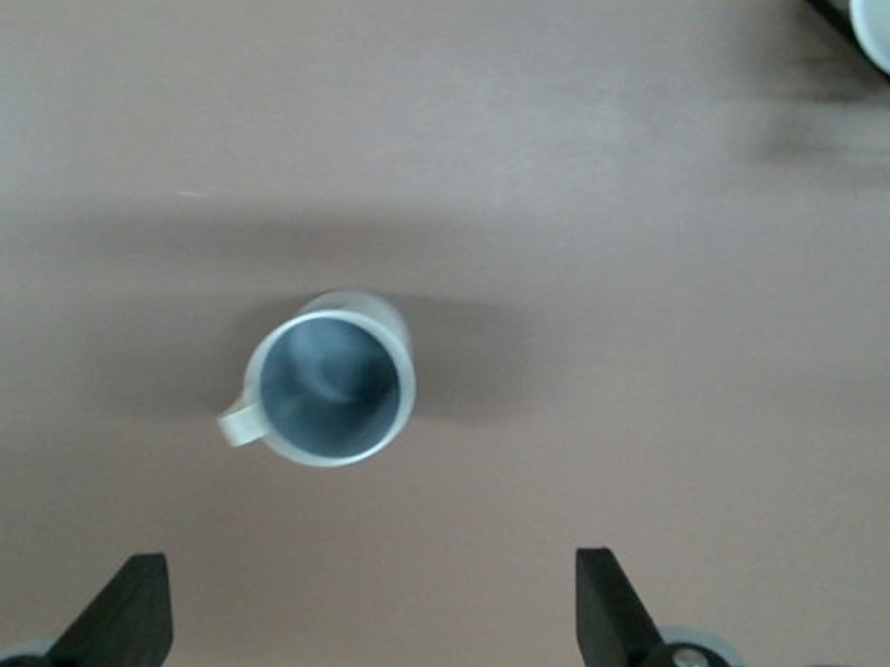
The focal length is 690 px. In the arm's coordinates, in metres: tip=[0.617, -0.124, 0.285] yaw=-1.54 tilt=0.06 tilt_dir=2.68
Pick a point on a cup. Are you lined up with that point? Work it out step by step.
Cup: pixel (331, 378)
Spot straight below the gripper: (406, 359)
Offset right in the image ~ -0.050 m
Offset up in the image ~ -0.029 m
Image right, in the arm's axes = (cos(yaw), sin(yaw)) = (cos(-1.54), sin(-1.54)) = (0.031, -1.000)
Image up, in the arm's axes = (-sin(yaw), cos(yaw)) = (1.000, 0.031)
Move = offset right * image right + offset up * image up = -0.050 * (0.031, -1.000) + (-0.029) * (1.000, 0.031) = (-0.031, 0.049) m
Goal = tip + move = (0.617, -0.124) + (-0.031, 0.049) = (0.586, -0.075) m
Distance to move = sqrt((-0.031)**2 + 0.049**2) = 0.058 m
Lined up (within 0.02 m)? 0.058 >= 0.02, so no
